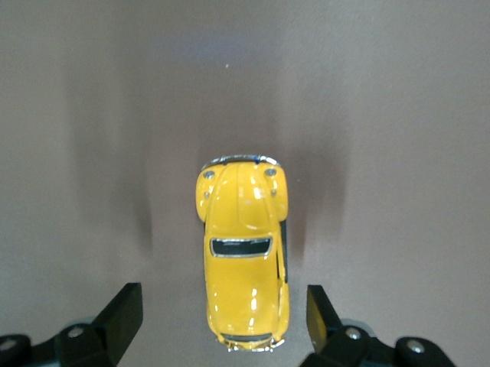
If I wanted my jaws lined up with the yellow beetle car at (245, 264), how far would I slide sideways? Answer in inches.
0.4 inches to the right
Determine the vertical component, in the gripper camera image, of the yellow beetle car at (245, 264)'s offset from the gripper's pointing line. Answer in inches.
1.0 inches up
